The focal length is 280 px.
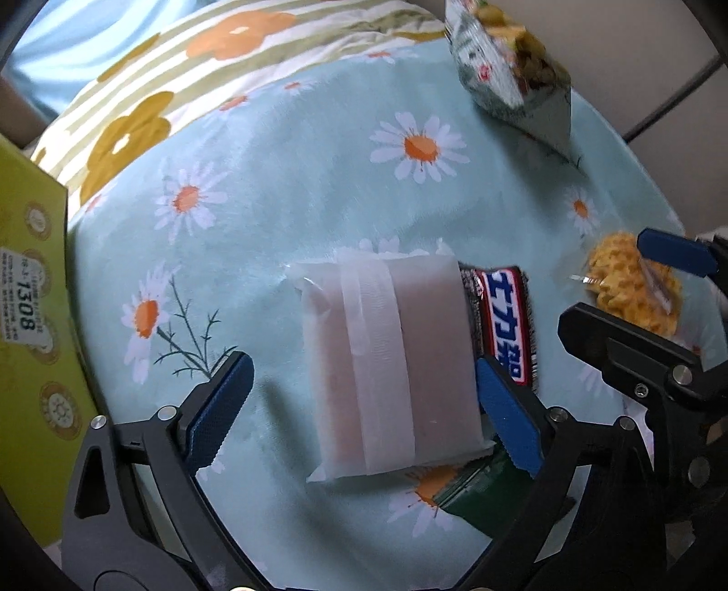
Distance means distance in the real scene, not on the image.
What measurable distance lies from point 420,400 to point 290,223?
0.10m

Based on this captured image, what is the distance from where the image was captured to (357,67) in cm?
18.1

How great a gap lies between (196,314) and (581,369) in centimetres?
22.3

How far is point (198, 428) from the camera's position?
0.06 metres

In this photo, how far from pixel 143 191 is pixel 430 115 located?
0.21 metres

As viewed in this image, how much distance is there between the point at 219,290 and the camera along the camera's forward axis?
0.428 feet

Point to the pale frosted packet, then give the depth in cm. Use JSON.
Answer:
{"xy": [387, 364], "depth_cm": 9.3}

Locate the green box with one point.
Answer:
[32, 328]

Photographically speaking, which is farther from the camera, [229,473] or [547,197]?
[547,197]

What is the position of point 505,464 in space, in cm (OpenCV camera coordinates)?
(7.7, 10.0, 11.2)

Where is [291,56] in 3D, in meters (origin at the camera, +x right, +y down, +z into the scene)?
(-0.149, -0.464, 0.434)

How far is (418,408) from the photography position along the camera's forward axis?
9.1 centimetres

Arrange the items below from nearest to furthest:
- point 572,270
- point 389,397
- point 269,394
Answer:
point 389,397, point 269,394, point 572,270

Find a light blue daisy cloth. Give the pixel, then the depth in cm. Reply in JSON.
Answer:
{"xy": [296, 159], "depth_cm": 15.2}

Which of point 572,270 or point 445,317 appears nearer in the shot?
point 445,317

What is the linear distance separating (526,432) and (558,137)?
198mm

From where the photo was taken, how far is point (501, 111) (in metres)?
0.15

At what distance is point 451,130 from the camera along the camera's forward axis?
0.532 feet

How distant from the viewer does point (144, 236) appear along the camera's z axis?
0.14 m

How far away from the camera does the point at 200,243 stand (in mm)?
136
